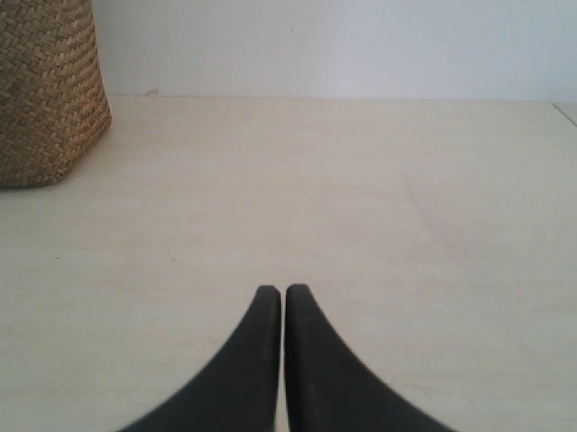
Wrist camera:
- How much greater is the camera distance to the point at (307,156) than to the wicker basket located at (50,90)?
A. 7 inches
B. 4 inches
- B
- Does the camera see the point at (439,103) from a shorter distance than the point at (47,419)?
A. No
B. Yes
- A
- Can you tell me which is farther away, the point at (219,114) or the point at (258,221)?
A. the point at (258,221)
B. the point at (219,114)
- B
- Could you estimate how far the point at (487,303) is from the camera?
A. 8 inches
B. 14 inches
C. 4 inches
D. 2 inches
- B
- At what distance from the camera does the point at (235,251) appear?
A. 6 inches
B. 10 inches
C. 25 inches
D. 16 inches
- D
- How much distance lies between the point at (439,103) and the wicker basket located at (50,90), point to point?
A. 21 inches
B. 45 inches
- A
- How distant is the point at (307,156) from the point at (47,419)?
A. 8 inches
B. 15 inches
- B
- Q: distance between the point at (219,114) and the point at (235,251)?
A. 19 inches
B. 31 inches
C. 7 inches
D. 12 inches
- D
